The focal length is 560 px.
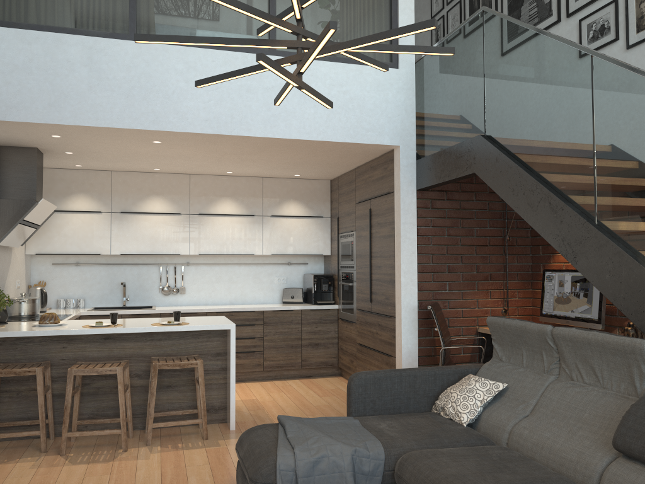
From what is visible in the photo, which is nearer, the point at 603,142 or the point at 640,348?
the point at 640,348

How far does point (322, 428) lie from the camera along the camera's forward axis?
10.0 ft

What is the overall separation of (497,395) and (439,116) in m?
2.42

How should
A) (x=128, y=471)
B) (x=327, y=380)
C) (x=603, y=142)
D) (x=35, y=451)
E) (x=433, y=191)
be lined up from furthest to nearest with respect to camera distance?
(x=327, y=380) > (x=433, y=191) > (x=35, y=451) > (x=128, y=471) > (x=603, y=142)

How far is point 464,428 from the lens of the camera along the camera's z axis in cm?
313

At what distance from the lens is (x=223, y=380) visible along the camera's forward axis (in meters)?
4.72

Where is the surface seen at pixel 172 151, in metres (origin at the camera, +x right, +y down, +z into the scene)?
(-1.41, -0.85, 5.26)

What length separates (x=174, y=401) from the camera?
181 inches

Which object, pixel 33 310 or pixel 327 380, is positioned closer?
pixel 33 310

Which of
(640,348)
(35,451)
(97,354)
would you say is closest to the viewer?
(640,348)

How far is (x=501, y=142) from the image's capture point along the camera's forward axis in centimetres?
388

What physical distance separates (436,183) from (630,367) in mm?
2402

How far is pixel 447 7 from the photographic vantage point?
22.9 feet

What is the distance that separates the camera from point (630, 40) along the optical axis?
13.9ft

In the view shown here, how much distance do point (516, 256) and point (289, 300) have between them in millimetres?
2843

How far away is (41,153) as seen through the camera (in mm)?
5237

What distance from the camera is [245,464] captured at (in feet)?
9.22

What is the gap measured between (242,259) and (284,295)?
0.69 metres

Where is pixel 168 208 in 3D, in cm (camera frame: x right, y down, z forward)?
(-178, -38, 645)

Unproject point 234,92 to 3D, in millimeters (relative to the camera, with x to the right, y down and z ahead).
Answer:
(-732, -1238, 4621)

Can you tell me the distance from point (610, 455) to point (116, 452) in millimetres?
3180

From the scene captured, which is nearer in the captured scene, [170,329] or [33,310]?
[170,329]

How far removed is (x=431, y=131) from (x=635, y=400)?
292 cm
